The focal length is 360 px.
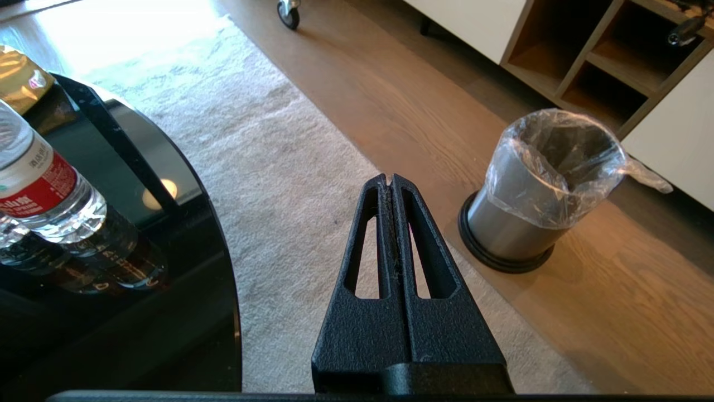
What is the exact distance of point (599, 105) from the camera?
0.931 meters

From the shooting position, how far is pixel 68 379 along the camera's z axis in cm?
31.1

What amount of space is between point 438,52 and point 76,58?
1211 millimetres

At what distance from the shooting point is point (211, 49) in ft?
4.049

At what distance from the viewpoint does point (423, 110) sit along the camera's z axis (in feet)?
3.673

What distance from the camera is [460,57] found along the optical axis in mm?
1255

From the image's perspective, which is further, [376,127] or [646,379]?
[376,127]

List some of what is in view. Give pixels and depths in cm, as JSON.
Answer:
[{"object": "bin", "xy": [536, 195], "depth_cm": 59.8}]

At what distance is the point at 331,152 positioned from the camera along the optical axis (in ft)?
3.312

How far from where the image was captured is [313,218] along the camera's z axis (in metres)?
0.898

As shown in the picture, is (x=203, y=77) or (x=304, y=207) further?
(x=203, y=77)

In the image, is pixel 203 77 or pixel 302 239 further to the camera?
pixel 203 77

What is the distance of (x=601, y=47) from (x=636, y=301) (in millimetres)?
585

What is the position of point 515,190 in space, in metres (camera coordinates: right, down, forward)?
(0.271, -0.034, 0.622)

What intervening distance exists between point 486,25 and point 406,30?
37.5 cm

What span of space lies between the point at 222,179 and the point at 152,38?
0.702m

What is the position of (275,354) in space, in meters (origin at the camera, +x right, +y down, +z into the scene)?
(-0.161, 0.288, 0.735)

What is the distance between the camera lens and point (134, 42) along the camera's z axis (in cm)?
124.7
